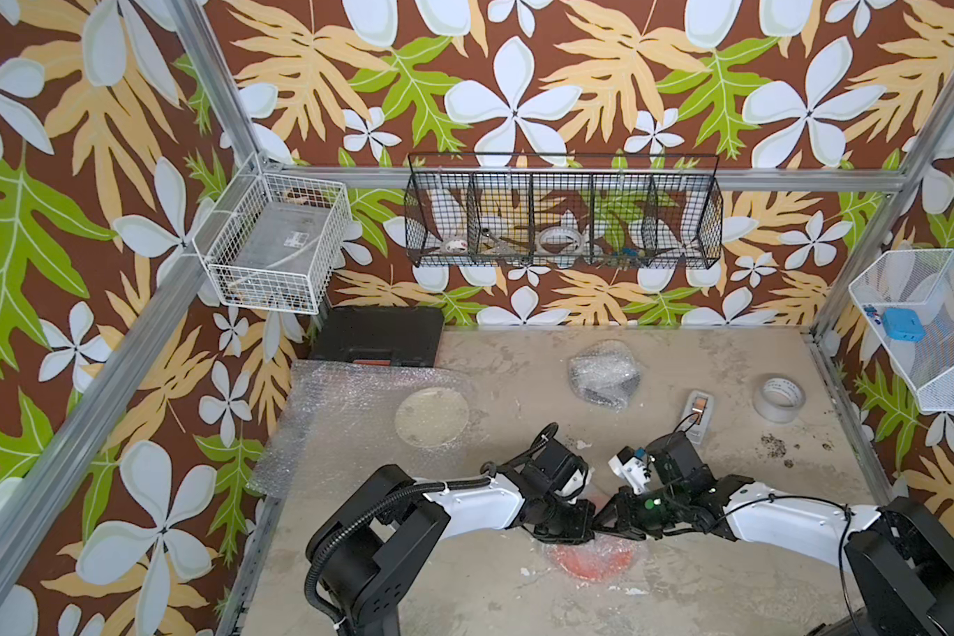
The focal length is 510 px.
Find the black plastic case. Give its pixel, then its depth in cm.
(393, 335), 121.0 cm
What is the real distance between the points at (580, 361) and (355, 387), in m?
0.48
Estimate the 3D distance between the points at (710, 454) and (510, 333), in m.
0.54
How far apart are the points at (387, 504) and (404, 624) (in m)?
0.46
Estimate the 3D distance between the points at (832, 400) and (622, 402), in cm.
47.6
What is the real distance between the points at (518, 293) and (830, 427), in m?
0.73
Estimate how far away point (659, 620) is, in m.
0.83
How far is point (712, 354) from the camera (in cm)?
119.1
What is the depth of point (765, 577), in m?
0.87
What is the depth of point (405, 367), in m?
1.09
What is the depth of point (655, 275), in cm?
116.1
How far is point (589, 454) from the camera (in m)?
1.01
